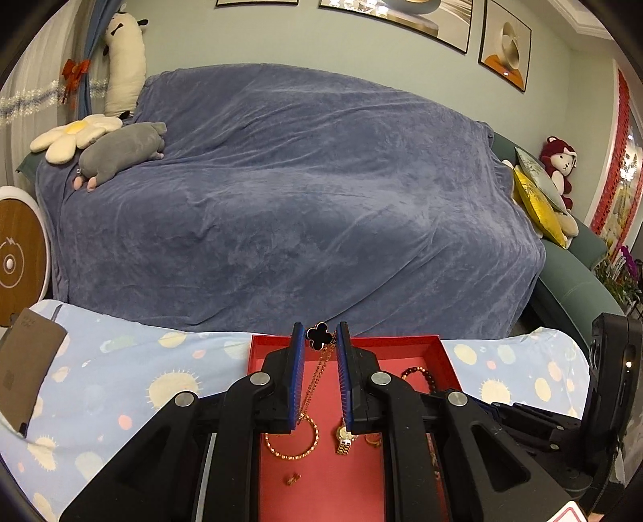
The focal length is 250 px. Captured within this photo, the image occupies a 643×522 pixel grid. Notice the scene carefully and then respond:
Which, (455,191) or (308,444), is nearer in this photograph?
(308,444)

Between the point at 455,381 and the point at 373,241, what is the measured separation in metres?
0.504

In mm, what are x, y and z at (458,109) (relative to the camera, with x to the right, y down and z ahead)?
(843, -1004, 1142)

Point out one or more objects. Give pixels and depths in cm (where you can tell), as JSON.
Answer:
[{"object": "blue blanket", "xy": [302, 193], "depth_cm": 71.8}, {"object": "black clover pendant", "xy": [320, 336], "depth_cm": 12.3}, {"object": "small gold watch", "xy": [344, 438], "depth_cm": 21.4}, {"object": "gold bangle", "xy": [293, 440]}, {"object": "red box", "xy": [438, 353], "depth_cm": 29.0}]

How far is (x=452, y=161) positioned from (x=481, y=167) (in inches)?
8.16

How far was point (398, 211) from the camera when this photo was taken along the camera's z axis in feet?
2.471

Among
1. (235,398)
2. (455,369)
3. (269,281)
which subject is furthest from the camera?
(269,281)

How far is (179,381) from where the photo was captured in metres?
0.236

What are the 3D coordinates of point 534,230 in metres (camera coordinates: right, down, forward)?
(1.069, -0.202, 0.912)

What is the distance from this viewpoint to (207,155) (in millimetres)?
872

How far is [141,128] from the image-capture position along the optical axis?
713 millimetres

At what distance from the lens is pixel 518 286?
83.6cm

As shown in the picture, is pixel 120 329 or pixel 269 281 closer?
pixel 120 329

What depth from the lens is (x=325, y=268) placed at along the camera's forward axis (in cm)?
71.1

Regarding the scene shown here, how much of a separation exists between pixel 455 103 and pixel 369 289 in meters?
1.340

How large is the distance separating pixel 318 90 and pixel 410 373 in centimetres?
114.5

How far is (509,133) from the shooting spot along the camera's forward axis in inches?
47.26

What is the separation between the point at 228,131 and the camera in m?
0.880
